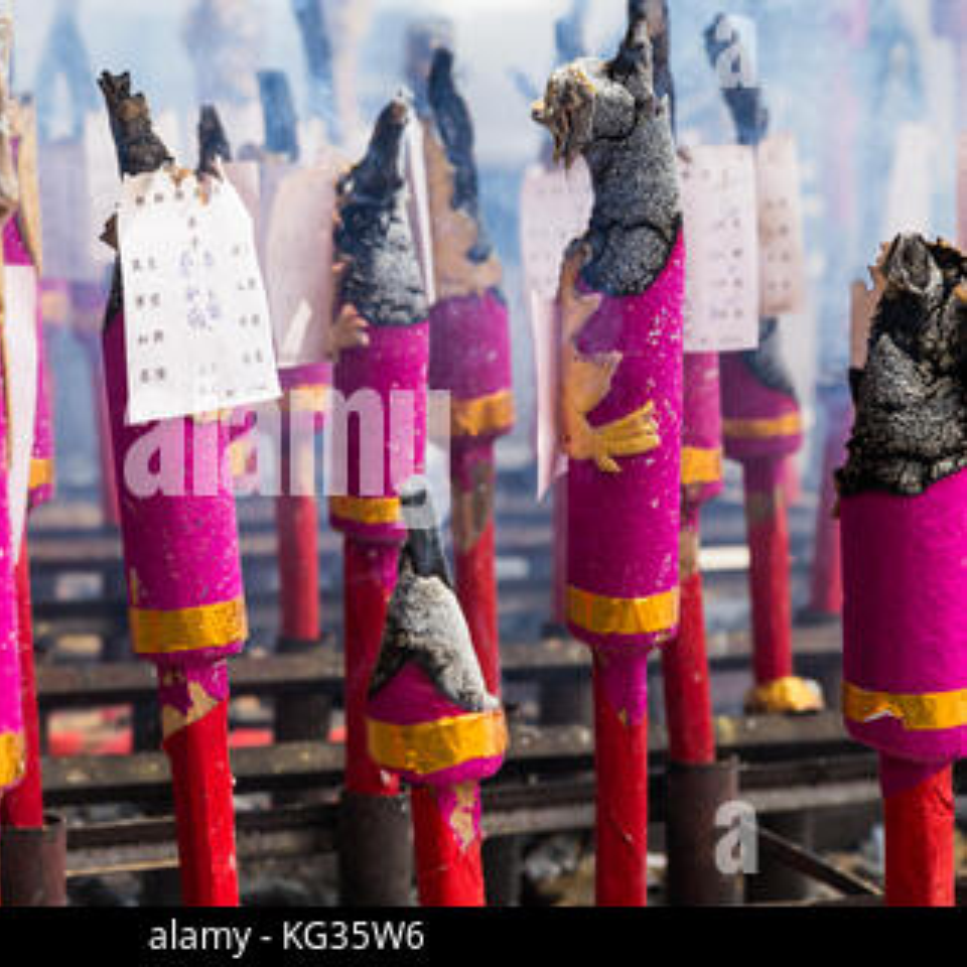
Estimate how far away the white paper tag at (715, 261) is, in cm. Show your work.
Edge pixels: (717, 144), (723, 352)
Actual span ≈ 9.9 cm
Span in the image = sqrt((723 - 717)^2 + (352 - 144)^2) = 208 px
Focal length ≈ 3790 px
Distance from the camera = focal length * actual span / span in the image = 3790 * 9.9 / 208 = 180.4 cm
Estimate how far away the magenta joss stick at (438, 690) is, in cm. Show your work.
Edge pixels: (422, 482), (422, 905)
Actual span ≈ 18.1 cm
Span in the image = 905 - 482 = 423 px
Distance from the camera = focal length * actual span / span in the image = 3790 * 18.1 / 423 = 162.2 cm
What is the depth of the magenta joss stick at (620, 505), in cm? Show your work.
Edge pixels: (592, 61), (643, 905)
Actual span ≈ 37.3 cm
Span in the image = sqrt((643 - 592)^2 + (905 - 61)^2) = 846 px
Distance from the camera = focal length * actual span / span in the image = 3790 * 37.3 / 846 = 167.1 cm
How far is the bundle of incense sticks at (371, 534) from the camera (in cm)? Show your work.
Edge pixels: (386, 103), (371, 905)
Actual span ≈ 37.8 cm
Span in the image = sqrt((386 - 371)^2 + (905 - 103)^2) = 802 px
Distance from the camera = focal length * actual span / span in the image = 3790 * 37.8 / 802 = 178.6 cm
